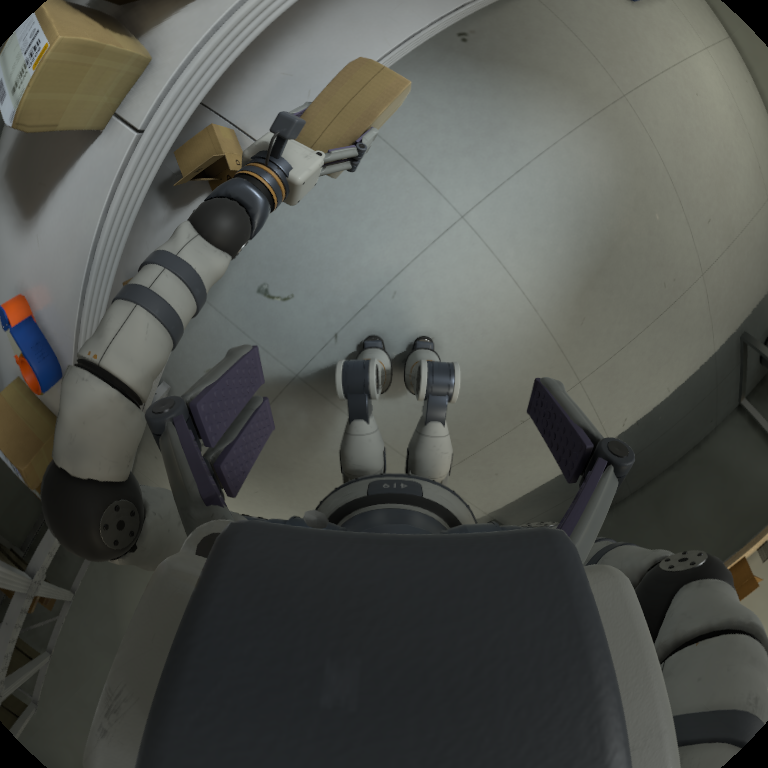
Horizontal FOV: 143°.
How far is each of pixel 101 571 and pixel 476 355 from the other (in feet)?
9.07

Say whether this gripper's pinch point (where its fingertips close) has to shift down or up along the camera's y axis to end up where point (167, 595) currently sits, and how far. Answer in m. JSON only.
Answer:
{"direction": "down", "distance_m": 0.028}

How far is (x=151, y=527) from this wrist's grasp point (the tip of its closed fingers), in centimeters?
21.4

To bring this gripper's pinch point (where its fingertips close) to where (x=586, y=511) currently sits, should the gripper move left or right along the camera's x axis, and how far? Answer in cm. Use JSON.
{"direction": "right", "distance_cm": 4.5}

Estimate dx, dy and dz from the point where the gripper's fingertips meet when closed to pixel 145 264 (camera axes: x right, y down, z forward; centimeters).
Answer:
(-19.5, -9.8, 4.7)

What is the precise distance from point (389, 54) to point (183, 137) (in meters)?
0.53

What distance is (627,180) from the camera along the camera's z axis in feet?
2.08

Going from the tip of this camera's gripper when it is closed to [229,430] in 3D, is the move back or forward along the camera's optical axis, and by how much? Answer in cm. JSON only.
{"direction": "back", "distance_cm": 2.0}

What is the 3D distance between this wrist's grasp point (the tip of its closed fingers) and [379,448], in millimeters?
569

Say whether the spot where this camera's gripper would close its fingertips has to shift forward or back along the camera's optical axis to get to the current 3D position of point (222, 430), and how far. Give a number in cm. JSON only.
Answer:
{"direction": "back", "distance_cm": 3.5}

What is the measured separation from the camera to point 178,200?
573 mm

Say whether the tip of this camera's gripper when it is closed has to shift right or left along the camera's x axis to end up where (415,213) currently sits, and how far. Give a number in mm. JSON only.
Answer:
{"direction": "right", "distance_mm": 85}

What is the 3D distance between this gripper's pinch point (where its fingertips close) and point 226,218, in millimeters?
234

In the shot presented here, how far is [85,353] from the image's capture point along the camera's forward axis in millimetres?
136

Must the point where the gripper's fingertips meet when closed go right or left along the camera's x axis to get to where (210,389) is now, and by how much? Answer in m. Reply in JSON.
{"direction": "left", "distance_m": 0.064}

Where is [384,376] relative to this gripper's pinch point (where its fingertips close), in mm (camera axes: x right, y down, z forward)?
(-5, -24, 729)

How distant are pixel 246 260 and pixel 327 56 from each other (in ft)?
2.21

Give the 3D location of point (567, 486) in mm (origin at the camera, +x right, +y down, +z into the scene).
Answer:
(1036, 578, 1460)

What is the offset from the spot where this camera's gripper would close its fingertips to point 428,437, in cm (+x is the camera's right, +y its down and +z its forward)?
(9.1, 11.4, 53.1)

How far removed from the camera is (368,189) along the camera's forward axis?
0.77 meters
